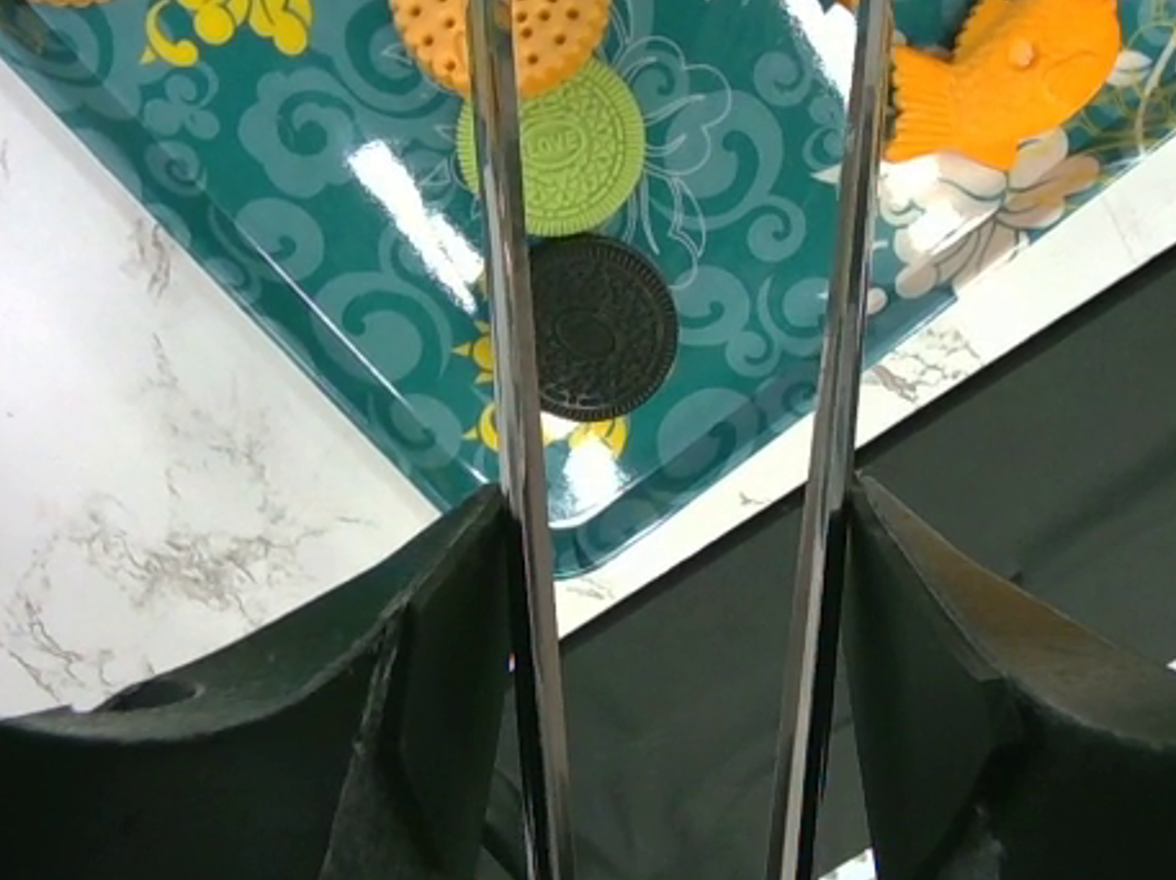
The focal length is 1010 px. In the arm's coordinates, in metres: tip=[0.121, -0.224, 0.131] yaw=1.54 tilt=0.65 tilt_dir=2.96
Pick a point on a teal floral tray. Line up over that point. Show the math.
Teal floral tray: at (248, 91)
Going straight down, the gripper lands at: (631, 353)
Offset right in the picture: about -0.088 m
Offset up in the picture: about 0.064 m
Picture right, in the arm's axes = (cos(yaw), sin(yaw)) = (cos(1.54), sin(1.54)) = (0.031, 1.000)
Picture up, in the arm's axes = (-sin(yaw), cos(yaw)) = (-1.000, 0.031)
Move = offset right * picture right + offset up * picture up = -0.088 * (0.031, 1.000) + 0.064 * (-1.000, 0.031) = (-0.067, -0.086) m
Goal = tip + move = (0.121, -0.224) + (-0.067, -0.086) = (0.054, -0.310) m
Length of the move = sqrt((-0.067)^2 + (-0.086)^2) = 0.109 m
Lined up before the move (within 0.02 m)? 0.109 >= 0.02, so no
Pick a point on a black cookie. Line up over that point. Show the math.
Black cookie: at (603, 304)
Going straight down, the gripper lands at: (631, 353)
Offset right in the picture: about -0.006 m
Offset up in the picture: about 0.013 m
Picture right, in the arm's axes = (cos(yaw), sin(yaw)) = (cos(1.54), sin(1.54)) = (0.031, 1.000)
Picture up, in the arm's axes = (-sin(yaw), cos(yaw)) = (-1.000, 0.031)
Move = offset right * picture right + offset up * picture up = -0.006 * (0.031, 1.000) + 0.013 * (-1.000, 0.031) = (-0.013, -0.006) m
Goal = tip + move = (0.121, -0.224) + (-0.013, -0.006) = (0.108, -0.230) m
Length of the move = sqrt((-0.013)^2 + (-0.006)^2) = 0.014 m
Lined up before the move (within 0.02 m)? 0.014 < 0.02, so yes
